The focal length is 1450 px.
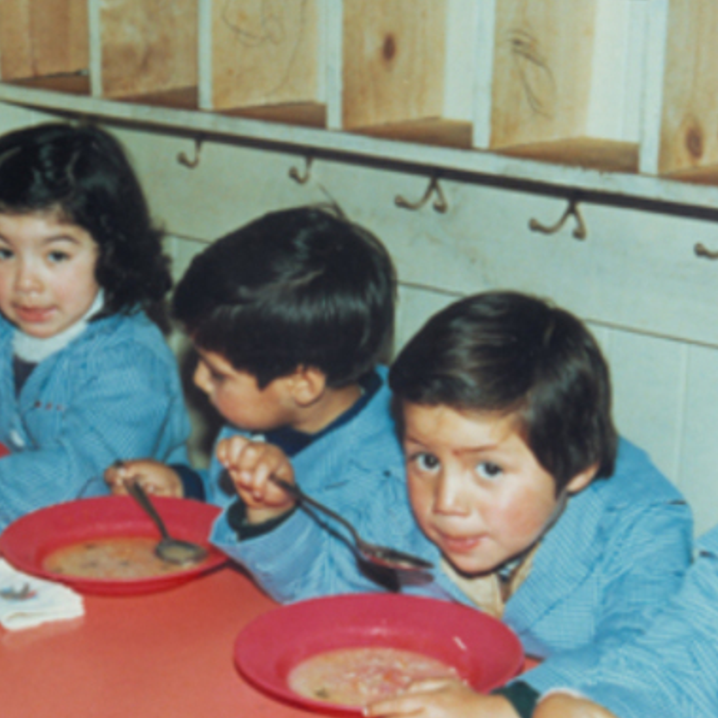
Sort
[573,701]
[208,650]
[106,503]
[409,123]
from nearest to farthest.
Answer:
1. [573,701]
2. [208,650]
3. [106,503]
4. [409,123]

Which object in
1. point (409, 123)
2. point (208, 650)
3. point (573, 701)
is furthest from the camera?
point (409, 123)

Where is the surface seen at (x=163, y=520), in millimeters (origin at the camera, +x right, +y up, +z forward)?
(-262, -216, 1920)

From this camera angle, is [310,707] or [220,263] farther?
[220,263]

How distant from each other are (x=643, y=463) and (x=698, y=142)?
0.51 m

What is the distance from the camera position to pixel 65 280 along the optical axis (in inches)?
91.2

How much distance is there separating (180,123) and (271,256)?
2.48 ft

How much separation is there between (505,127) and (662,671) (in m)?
1.03

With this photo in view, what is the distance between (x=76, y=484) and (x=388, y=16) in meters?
0.91

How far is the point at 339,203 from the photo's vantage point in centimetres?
262

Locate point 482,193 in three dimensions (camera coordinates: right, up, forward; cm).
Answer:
(20, 27, 240)

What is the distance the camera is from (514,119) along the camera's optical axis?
2.19 m

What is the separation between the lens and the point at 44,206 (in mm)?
2289

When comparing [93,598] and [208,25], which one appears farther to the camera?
[208,25]

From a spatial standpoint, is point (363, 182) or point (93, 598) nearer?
point (93, 598)

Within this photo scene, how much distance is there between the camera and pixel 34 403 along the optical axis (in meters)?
2.32

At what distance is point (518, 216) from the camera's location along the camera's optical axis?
236 cm

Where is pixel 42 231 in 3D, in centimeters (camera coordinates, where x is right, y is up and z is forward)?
(-50, 20, 229)

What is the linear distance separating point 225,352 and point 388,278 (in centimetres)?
26

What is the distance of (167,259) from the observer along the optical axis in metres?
2.50

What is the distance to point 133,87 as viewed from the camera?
282 cm

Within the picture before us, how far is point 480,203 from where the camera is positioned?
7.89 feet

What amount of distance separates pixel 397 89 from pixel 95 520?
0.93 metres
